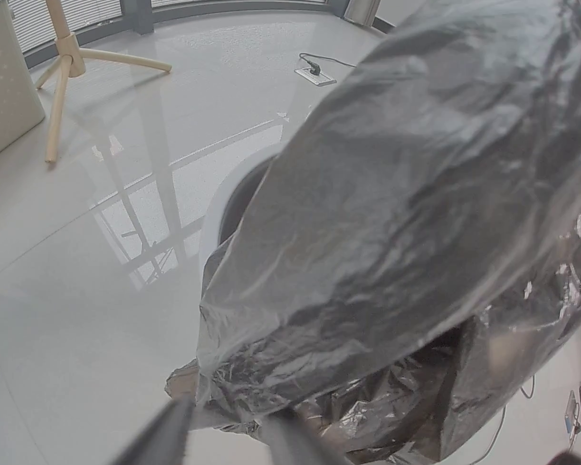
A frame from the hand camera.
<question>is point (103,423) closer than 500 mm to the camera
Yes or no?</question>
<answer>yes</answer>
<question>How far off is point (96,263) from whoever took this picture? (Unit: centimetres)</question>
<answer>About 32 cm.</answer>
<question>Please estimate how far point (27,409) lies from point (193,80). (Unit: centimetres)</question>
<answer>Straight line: 87 cm.</answer>
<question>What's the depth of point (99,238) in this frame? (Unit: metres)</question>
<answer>About 0.34 m.</answer>
